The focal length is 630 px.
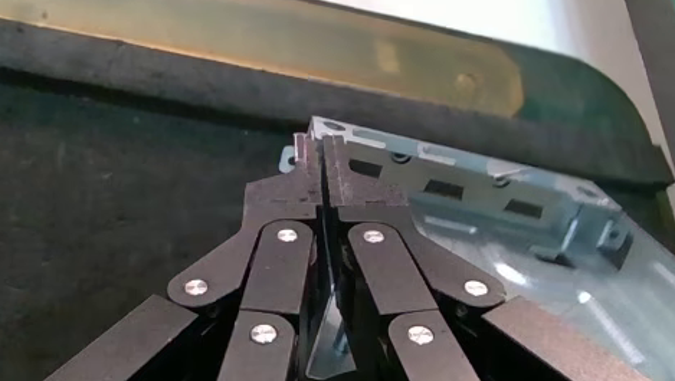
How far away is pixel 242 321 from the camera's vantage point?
0.302 ft

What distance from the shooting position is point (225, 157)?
9.09 inches

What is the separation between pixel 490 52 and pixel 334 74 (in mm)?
85

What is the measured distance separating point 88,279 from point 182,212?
1.52 inches

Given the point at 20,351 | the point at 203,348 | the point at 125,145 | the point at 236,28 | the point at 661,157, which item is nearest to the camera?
the point at 203,348

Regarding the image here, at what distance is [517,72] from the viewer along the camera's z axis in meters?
0.304

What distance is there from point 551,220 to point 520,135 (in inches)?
2.66

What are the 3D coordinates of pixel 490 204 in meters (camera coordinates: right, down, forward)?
(0.051, 0.004, 0.220)

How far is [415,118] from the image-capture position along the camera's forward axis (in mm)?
263

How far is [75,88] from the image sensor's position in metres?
0.219

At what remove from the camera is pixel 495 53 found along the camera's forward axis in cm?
30.5

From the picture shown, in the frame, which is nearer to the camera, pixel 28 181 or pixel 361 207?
pixel 361 207

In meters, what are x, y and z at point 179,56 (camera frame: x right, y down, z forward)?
(-0.061, -0.052, 0.236)

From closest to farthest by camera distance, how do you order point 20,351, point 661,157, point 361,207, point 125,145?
point 361,207 → point 20,351 → point 125,145 → point 661,157

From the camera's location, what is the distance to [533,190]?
216mm

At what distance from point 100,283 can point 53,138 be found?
5.4 cm

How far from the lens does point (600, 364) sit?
89mm

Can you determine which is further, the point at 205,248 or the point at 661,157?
the point at 661,157

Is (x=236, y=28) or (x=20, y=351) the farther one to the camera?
(x=236, y=28)

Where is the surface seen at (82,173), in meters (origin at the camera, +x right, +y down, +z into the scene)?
(-0.088, -0.006, 0.210)

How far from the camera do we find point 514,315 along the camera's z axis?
0.099 m

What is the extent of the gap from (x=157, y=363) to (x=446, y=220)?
14.9 centimetres

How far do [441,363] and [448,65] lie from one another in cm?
22.2
